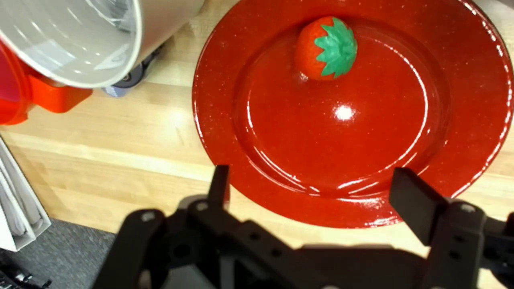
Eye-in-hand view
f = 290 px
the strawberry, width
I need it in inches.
roughly 1.6 inches

